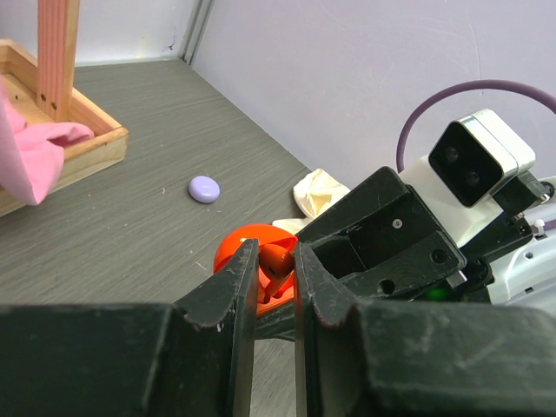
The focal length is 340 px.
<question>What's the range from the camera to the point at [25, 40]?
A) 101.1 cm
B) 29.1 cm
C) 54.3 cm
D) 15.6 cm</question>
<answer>C) 54.3 cm</answer>
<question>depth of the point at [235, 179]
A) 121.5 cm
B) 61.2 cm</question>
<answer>B) 61.2 cm</answer>
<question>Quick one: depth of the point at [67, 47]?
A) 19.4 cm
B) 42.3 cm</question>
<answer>B) 42.3 cm</answer>
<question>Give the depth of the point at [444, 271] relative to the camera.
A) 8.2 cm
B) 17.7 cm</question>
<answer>B) 17.7 cm</answer>
